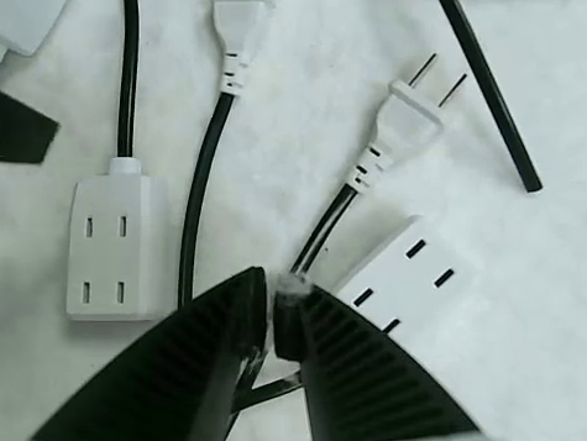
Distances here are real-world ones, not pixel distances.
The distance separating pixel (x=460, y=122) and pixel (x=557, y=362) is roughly 83mm.
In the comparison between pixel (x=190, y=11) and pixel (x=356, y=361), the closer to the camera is pixel (x=356, y=361).
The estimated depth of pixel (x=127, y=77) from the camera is 205mm.
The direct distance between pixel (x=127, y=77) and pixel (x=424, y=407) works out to 163mm.
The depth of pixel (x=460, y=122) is 192mm.
